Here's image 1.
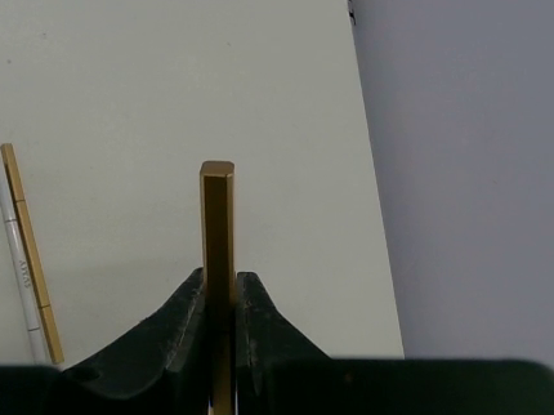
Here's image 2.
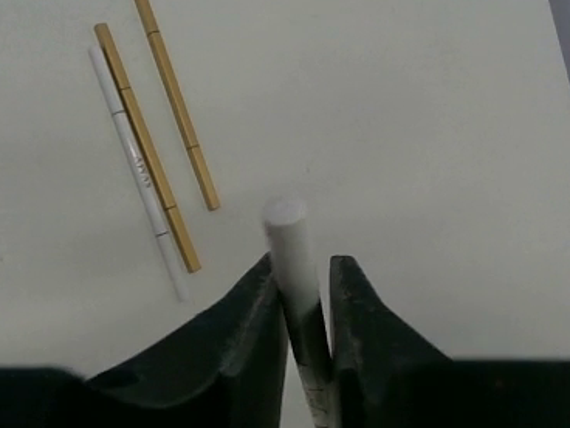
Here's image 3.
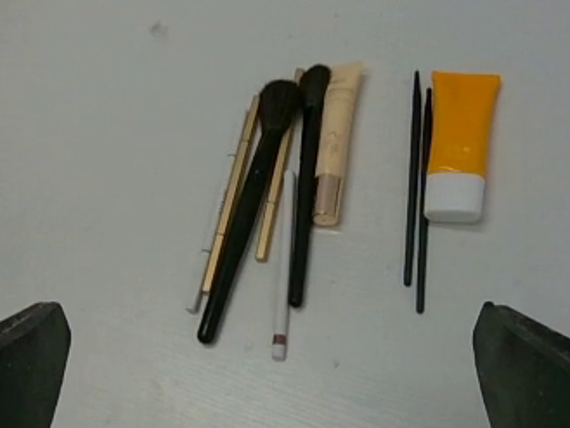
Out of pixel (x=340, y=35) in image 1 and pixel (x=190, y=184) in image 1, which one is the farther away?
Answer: Pixel (x=340, y=35) in image 1.
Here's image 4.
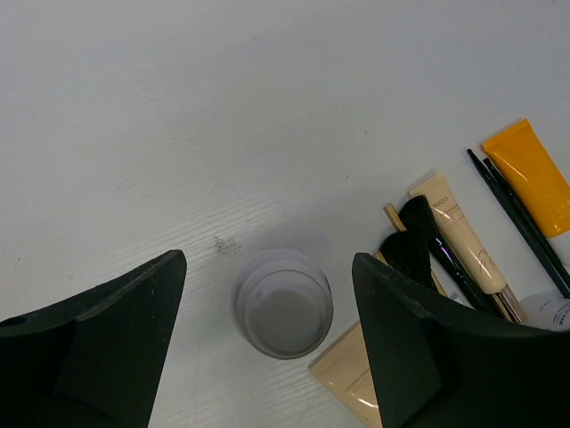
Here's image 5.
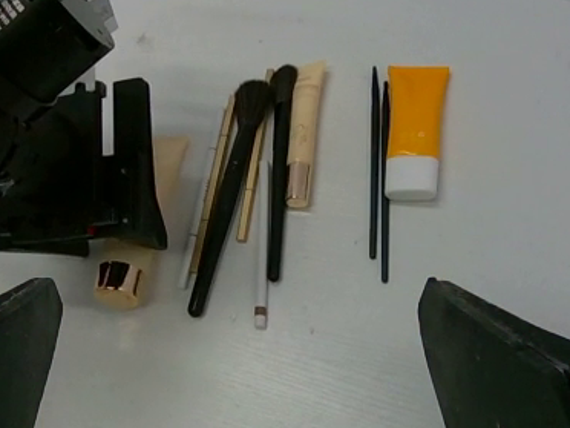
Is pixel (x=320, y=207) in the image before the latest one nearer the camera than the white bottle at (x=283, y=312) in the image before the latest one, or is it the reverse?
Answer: The white bottle at (x=283, y=312) in the image before the latest one.
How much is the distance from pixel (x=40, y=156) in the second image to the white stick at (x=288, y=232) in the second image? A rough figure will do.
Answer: 252 mm.
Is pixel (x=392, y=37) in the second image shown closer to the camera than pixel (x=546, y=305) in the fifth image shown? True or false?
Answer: False.
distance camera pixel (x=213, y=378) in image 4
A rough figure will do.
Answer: 248 mm.
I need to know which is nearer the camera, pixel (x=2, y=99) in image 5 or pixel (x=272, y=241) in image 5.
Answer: Pixel (x=2, y=99) in image 5.
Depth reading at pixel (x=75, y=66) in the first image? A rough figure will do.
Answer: 385 mm.
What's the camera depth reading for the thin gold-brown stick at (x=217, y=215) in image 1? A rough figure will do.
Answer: 106 mm.
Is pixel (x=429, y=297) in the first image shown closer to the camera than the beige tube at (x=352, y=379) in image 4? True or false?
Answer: False.
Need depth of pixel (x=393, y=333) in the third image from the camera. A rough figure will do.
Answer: 396 mm.
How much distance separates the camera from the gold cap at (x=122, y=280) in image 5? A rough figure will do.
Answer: 390 mm.
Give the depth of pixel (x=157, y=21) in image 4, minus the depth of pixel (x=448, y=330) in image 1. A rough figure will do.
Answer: -439 mm.
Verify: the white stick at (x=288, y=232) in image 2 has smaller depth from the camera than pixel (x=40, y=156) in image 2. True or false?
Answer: True.
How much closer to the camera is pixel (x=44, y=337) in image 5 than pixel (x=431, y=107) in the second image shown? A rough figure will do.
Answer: 368 mm.
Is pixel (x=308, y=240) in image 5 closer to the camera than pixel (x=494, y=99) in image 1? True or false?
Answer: True.
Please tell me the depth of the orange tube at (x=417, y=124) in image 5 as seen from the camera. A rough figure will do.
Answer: 433 mm.
